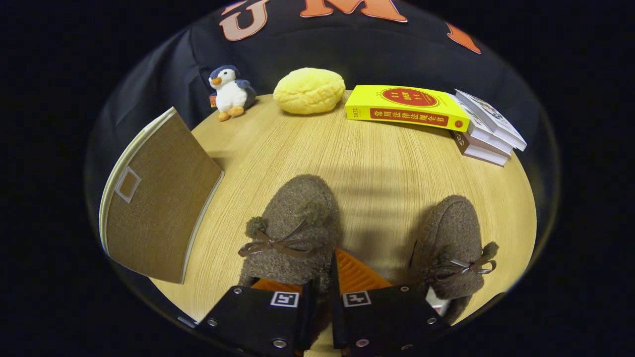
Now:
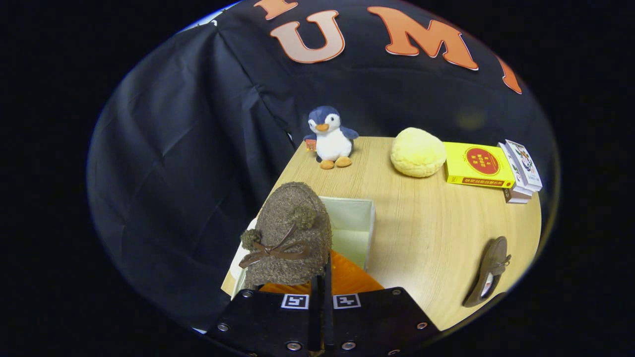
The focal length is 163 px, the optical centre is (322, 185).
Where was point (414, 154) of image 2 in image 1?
[291, 83]
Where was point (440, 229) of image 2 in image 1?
[316, 169]
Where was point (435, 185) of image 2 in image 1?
[328, 122]
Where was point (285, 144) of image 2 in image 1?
hidden
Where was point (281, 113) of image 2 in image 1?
hidden
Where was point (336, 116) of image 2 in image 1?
[231, 70]
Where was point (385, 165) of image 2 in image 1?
[276, 110]
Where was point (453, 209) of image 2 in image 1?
[348, 146]
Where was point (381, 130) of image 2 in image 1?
hidden
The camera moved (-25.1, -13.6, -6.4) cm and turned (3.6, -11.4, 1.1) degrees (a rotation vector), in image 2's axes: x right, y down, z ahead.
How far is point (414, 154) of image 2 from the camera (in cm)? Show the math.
Match in image 1: (291, 83)
Lens distortion: too large to triangulate
Depth ~ 36.4 cm
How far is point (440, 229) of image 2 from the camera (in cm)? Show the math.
Match in image 1: (316, 169)
Lens distortion: too large to triangulate
Depth ~ 30.9 cm
